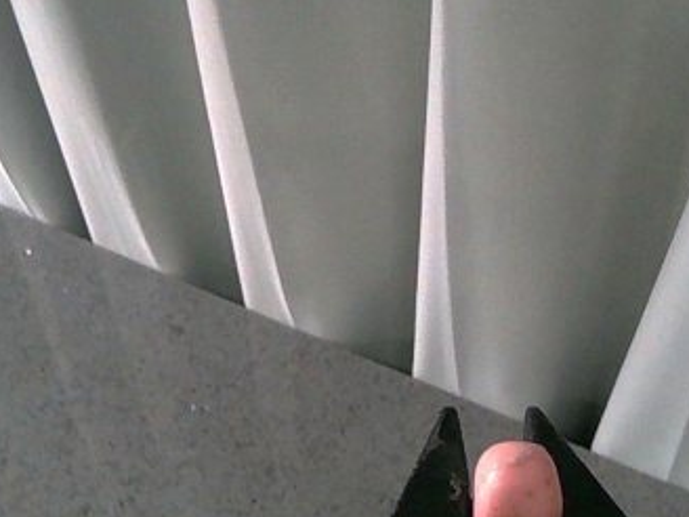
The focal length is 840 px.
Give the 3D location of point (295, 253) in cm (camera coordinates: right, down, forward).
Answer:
(-3.0, -0.4, 52.4)

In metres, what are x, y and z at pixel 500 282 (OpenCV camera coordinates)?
(0.082, 0.012, 0.432)

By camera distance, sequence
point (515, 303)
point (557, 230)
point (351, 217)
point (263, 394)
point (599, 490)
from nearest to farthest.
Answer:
1. point (599, 490)
2. point (557, 230)
3. point (515, 303)
4. point (351, 217)
5. point (263, 394)

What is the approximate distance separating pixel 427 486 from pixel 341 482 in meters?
0.41

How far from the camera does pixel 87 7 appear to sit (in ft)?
1.59

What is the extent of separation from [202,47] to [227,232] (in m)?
0.17

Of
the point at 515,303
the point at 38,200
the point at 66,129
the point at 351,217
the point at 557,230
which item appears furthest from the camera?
the point at 38,200

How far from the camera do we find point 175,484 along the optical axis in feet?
1.59

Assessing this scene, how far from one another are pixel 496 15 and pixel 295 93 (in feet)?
0.46

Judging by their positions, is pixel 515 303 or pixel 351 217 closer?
pixel 515 303

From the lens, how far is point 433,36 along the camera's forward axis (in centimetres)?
34.4

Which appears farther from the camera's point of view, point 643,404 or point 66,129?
point 66,129

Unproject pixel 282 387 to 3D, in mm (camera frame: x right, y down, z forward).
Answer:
(-38, 81, 531)

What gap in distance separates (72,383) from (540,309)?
11.90 inches

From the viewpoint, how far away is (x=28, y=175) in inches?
25.83

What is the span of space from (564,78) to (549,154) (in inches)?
1.54

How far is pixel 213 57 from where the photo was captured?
432mm

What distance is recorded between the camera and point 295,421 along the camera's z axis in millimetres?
510

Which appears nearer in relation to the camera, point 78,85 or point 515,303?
point 515,303

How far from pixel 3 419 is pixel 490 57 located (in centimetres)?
37.7

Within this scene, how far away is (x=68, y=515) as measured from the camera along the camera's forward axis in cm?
47.4

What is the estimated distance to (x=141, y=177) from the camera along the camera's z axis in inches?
22.49

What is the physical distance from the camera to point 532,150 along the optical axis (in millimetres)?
375
